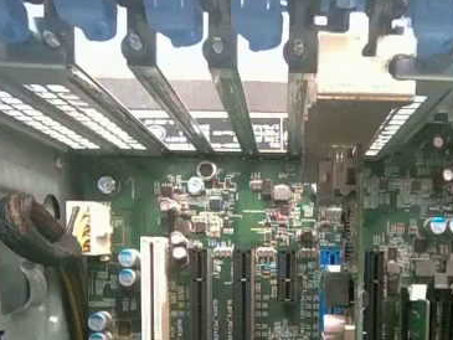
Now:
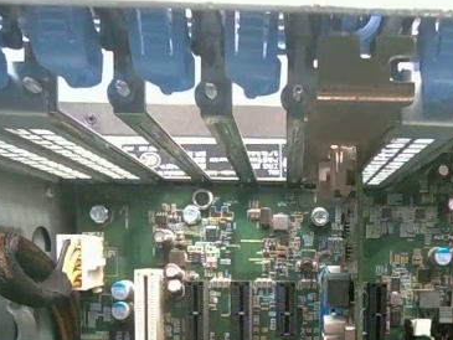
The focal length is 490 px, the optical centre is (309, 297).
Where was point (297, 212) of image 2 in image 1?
[297, 184]
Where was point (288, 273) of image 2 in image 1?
[289, 242]
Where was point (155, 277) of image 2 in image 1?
[161, 244]
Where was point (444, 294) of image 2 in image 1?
[440, 263]
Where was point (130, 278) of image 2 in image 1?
[136, 246]
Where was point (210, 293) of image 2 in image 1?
[213, 261]
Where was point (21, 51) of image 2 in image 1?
[41, 7]
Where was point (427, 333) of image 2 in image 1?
[423, 297]
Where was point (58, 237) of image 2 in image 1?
[68, 204]
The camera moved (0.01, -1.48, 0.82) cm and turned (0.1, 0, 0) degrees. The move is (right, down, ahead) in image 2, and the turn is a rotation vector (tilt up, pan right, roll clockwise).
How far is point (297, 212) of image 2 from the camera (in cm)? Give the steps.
Match in image 1: (297, 184)
Lens distortion: small
Corrected for the turn = (297, 184) rotated by (-0.1, 0, 0) degrees = (297, 185)
Shift in y = 185 - 212 = -27 px
Pixels from centre = 185 - 297 = -112 px
Depth = (focal length * move down - pixels from centre * move ahead) / shift = (490 * (-1.48) - (-112) * 0.82) / (-27) = (-725.2 - (-91.84)) / (-27) = -633.36 / (-27) = 23.5 cm
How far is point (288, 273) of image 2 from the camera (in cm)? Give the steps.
Match in image 1: (289, 242)
Lens distortion: small
Corrected for the turn = (289, 242) rotated by (-0.1, 0, 0) degrees = (289, 243)
Shift in y = 243 - 273 = -30 px
Pixels from centre = 243 - 297 = -54 px
Depth = (focal length * move down - pixels from centre * move ahead) / shift = (490 * (-1.48) - (-54) * 0.82) / (-30) = (-725.2 - (-44.28)) / (-30) = -680.92 / (-30) = 22.7 cm
